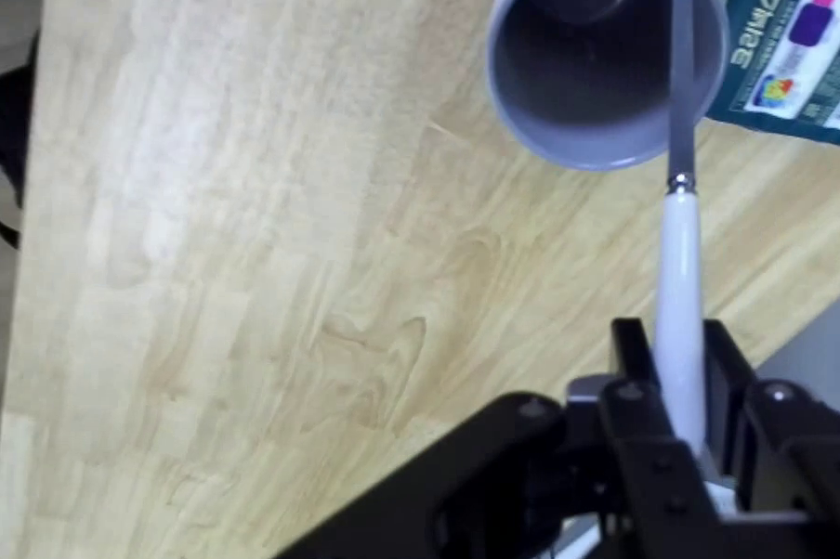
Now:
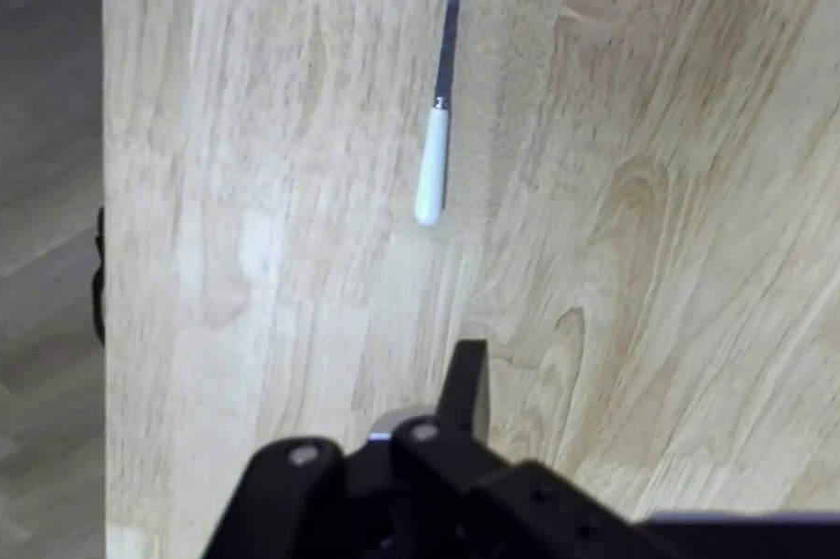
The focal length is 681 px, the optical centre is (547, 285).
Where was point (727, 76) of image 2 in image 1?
[552, 187]
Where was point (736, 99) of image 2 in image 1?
[558, 203]
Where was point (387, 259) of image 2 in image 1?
[269, 263]
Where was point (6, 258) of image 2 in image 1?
out of view
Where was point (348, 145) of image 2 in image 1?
[245, 182]
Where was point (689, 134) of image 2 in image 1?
[520, 219]
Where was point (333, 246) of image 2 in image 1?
[224, 248]
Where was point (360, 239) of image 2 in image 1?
[248, 246]
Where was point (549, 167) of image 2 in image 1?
[408, 223]
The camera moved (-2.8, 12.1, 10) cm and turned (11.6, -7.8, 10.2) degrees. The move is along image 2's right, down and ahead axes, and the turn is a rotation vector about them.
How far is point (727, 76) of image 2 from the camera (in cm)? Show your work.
Match in image 1: (552, 187)
Lens distortion: small
Without the rotation = (552, 187) rotated by (-11.6, 7.8, -10.2) degrees = (640, 317)
Disparity in y = 317 - 76 = 241 px
Pixels from centre = 317 - 285 = 32 px
Depth = (focal length · move down - pixels from centre · move ahead) / disparity = (681 · 12.1 - 32 · 10) / 241 = (8240.1 - 320) / 241 = 7920.1 / 241 = 32.9 cm
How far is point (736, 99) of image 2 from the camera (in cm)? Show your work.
Match in image 1: (558, 203)
Lens distortion: small
Without the rotation = (558, 203) rotated by (-11.6, 7.8, -10.2) degrees = (649, 332)
Disparity in y = 332 - 99 = 233 px
Pixels from centre = 332 - 285 = 47 px
Depth = (focal length · move down - pixels from centre · move ahead) / disparity = (681 · 12.1 - 47 · 10) / 233 = (8240.1 - 470) / 233 = 7770.1 / 233 = 33.3 cm
